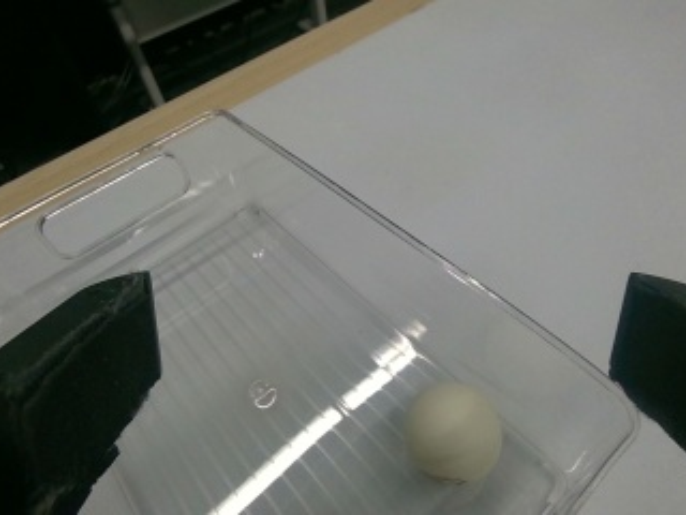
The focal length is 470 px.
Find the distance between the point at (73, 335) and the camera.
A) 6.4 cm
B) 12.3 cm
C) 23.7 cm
A
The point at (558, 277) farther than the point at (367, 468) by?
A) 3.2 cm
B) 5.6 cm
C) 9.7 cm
B
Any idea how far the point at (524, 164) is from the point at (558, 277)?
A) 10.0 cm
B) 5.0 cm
A
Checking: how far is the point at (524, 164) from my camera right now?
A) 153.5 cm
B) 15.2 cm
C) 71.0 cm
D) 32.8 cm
D
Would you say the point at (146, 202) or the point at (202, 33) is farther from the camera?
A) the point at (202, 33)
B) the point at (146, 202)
A
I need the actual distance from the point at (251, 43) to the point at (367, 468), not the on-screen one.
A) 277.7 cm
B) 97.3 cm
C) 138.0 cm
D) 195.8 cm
D
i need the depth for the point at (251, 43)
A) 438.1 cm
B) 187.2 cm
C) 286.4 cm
B
